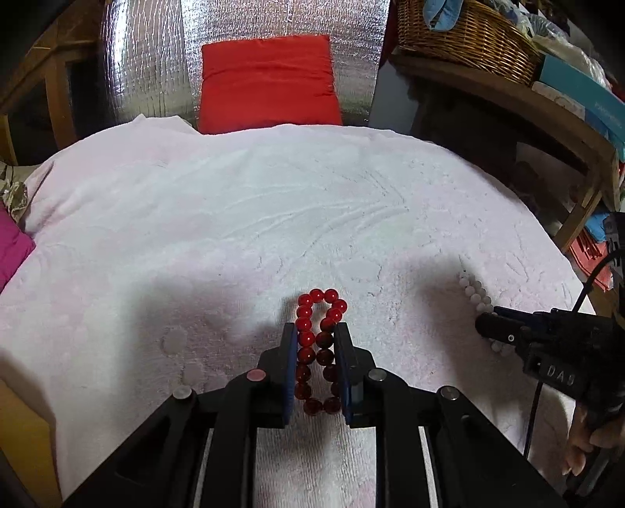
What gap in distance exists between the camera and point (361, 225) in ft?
0.73

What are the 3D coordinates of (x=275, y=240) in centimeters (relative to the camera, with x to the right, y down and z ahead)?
(-3.1, -2.4, 20.3)

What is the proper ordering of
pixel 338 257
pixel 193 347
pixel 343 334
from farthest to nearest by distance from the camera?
1. pixel 338 257
2. pixel 193 347
3. pixel 343 334

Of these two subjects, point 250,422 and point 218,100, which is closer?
point 250,422

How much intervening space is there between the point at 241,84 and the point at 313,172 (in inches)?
18.17

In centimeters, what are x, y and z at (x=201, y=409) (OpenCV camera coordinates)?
(-3.7, 4.7, 6.3)

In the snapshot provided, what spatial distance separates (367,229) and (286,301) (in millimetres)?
108

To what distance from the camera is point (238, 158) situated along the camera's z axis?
32.1cm

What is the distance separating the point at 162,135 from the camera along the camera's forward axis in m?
0.34

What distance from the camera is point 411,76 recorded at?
0.62 meters

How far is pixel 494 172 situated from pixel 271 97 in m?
0.75

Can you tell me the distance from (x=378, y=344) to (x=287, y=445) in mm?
85

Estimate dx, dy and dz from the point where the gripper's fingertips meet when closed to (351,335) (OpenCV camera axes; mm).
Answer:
(26, 9, 20)

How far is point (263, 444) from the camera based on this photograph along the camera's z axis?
0.340ft

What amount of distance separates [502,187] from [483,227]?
0.870 feet

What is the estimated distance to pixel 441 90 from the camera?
638 mm

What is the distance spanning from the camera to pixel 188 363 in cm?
13.0

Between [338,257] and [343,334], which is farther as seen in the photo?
[338,257]

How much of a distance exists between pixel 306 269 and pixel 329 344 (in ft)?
0.25

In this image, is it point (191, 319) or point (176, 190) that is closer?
point (191, 319)

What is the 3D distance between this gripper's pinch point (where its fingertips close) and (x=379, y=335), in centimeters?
5.1

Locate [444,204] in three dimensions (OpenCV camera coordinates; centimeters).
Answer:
(17.6, -8.4, 27.5)

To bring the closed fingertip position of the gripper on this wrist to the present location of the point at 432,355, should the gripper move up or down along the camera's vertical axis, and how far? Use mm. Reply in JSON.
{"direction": "down", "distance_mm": 25}

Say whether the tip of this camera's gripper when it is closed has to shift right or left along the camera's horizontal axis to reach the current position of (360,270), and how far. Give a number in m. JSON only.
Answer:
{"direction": "right", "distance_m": 0.039}

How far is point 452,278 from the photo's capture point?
19.1cm

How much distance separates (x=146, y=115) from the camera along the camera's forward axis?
56.4 centimetres

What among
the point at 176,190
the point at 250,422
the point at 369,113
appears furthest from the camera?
the point at 369,113
